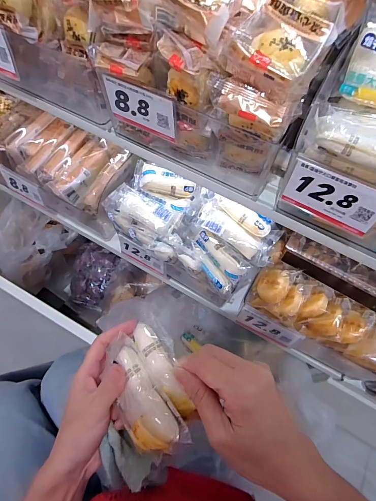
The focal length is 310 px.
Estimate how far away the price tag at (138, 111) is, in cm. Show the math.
Opposite edges: (102, 75), (174, 141)
True size ~ 11.8 cm
Size in pixels = sqrt((174 - 102)**2 + (141 - 75)**2) = 98 px
Depth = focal length * true size / size in pixels = 310 * 11.8 / 98 = 37.3 cm
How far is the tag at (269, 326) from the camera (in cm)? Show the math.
Opposite edges: (239, 312), (295, 342)
True size ~ 10.4 cm
Size in pixels = sqrt((295 - 239)**2 + (342 - 312)**2) = 64 px
Depth = focal length * true size / size in pixels = 310 * 10.4 / 64 = 50.4 cm
